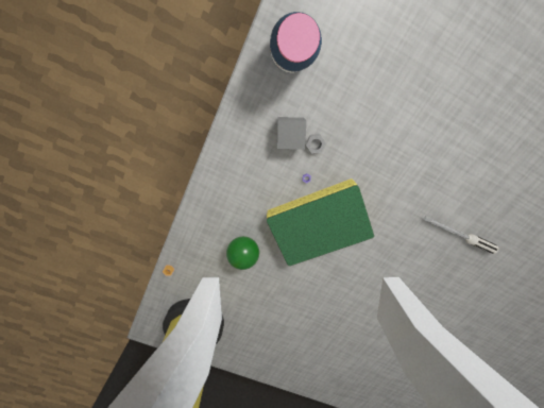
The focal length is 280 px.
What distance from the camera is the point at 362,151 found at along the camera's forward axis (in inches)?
12.85

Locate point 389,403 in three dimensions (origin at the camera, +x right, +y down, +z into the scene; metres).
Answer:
(0.217, 0.368, 0.517)

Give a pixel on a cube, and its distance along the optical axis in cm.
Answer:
(291,133), 29.0 cm

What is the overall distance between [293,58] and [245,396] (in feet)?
2.346

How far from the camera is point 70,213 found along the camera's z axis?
1227 mm

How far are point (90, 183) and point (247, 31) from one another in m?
0.866

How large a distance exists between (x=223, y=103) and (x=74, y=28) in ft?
3.306

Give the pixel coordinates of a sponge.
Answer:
[320, 222]

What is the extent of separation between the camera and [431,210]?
0.357m

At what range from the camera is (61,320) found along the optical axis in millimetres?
1486

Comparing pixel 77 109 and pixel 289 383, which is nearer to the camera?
pixel 289 383

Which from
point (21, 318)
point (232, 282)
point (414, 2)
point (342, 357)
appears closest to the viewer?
point (414, 2)

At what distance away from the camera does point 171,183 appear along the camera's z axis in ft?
3.831

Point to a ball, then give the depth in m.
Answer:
(242,253), 0.338 m

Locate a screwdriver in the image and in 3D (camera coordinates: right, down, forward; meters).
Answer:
(469, 238), at (0.255, 0.045, 0.362)

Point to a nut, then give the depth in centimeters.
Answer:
(316, 149), 31.9 centimeters

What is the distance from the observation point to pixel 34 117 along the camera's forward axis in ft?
3.487

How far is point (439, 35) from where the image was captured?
0.279m

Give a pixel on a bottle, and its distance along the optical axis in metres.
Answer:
(295, 41), 0.203 metres

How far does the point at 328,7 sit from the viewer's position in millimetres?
270

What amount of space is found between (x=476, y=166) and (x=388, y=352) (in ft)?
1.055

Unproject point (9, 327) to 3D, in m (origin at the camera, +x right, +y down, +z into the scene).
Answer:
(-1.420, 0.669, 1.511)

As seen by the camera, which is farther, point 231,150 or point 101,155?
point 101,155
